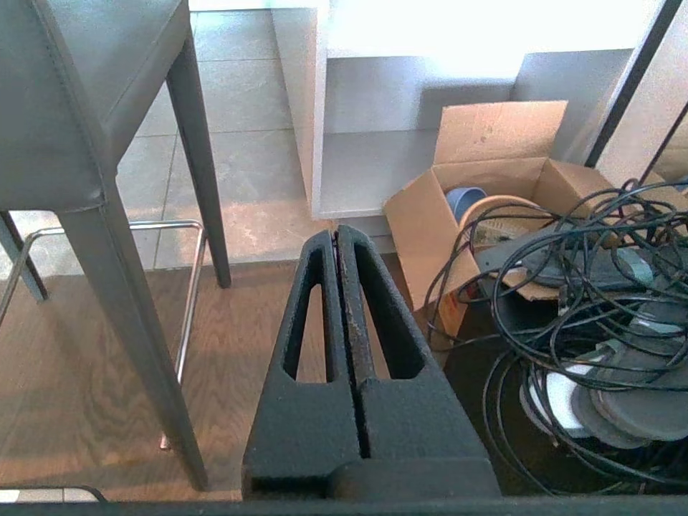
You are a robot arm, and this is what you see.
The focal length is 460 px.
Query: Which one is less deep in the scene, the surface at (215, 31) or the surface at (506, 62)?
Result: The closer one is the surface at (506, 62).
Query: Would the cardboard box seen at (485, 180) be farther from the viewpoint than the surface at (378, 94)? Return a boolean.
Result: False
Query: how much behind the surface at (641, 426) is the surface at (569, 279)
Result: By about 129 mm.
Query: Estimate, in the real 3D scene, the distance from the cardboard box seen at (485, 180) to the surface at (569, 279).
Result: About 408 mm.
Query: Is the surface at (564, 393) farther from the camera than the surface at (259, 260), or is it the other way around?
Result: The surface at (259, 260) is further.
